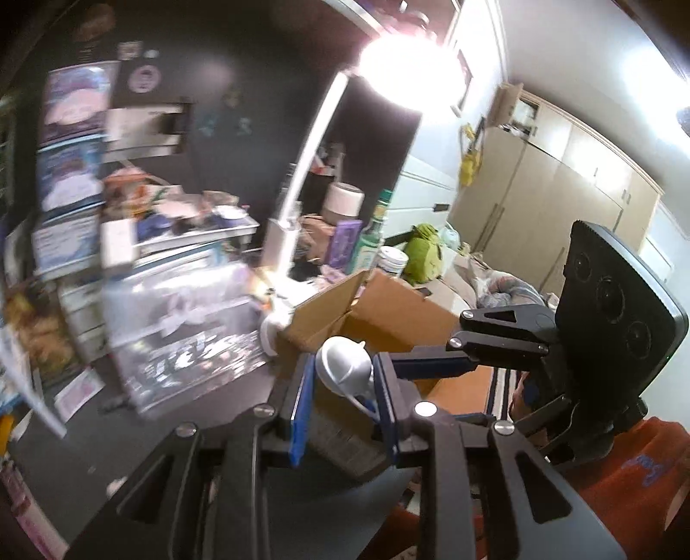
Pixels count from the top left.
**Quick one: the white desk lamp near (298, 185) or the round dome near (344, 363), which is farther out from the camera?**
the white desk lamp

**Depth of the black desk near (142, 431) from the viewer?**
0.215 m

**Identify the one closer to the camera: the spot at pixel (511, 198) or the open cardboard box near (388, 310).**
the open cardboard box near (388, 310)

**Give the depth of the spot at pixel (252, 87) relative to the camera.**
0.379 m

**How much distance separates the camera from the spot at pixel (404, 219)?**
1.146 m

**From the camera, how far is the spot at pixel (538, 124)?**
1.665 m

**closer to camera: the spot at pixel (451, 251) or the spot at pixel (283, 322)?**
the spot at pixel (283, 322)

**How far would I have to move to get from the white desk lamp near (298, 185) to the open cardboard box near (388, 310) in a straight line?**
0.281 m

